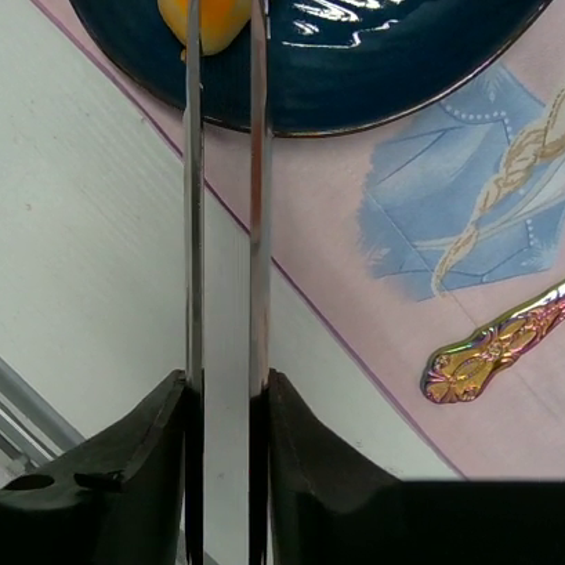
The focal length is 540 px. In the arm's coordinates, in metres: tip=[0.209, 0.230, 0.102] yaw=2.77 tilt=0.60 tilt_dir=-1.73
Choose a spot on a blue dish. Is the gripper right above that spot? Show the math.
Blue dish: at (364, 53)
Going straight down, the gripper lands at: (268, 300)
Gap right in the image ≈ 0.034 m
Gap up in the image ≈ 0.093 m
Image right, in the arm's axes = (cos(yaw), sin(yaw)) = (cos(2.77), sin(2.77)) = (-0.932, 0.363)
Image up, in the arm's axes = (-sin(yaw), cos(yaw)) = (-0.363, -0.932)
Move = gap right * image right + gap up * image up = 0.034 * (-0.932, 0.363) + 0.093 * (-0.363, -0.932) = (-0.065, -0.074) m
Target = tip + move = (0.209, 0.230) + (-0.065, -0.074) = (0.144, 0.156) m
Length of the move = sqrt((-0.065)^2 + (-0.074)^2) = 0.098 m
Lined up (within 0.02 m)? 0.098 >= 0.02, so no
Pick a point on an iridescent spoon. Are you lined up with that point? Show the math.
Iridescent spoon: at (462, 369)
Going straight down, the gripper lands at: (268, 300)
Gap right in the image ≈ 0.085 m
Gap up in the image ≈ -0.027 m
Image right, in the arm's axes = (cos(yaw), sin(yaw)) = (cos(2.77), sin(2.77)) = (-0.932, 0.363)
Image up, in the arm's axes = (-sin(yaw), cos(yaw)) = (-0.363, -0.932)
Move = gap right * image right + gap up * image up = 0.085 * (-0.932, 0.363) + (-0.027) * (-0.363, -0.932) = (-0.069, 0.056) m
Target = tip + move = (0.209, 0.230) + (-0.069, 0.056) = (0.140, 0.286) m
Length of the move = sqrt((-0.069)^2 + 0.056^2) = 0.089 m
Lined up (within 0.02 m)? 0.089 >= 0.02, so no
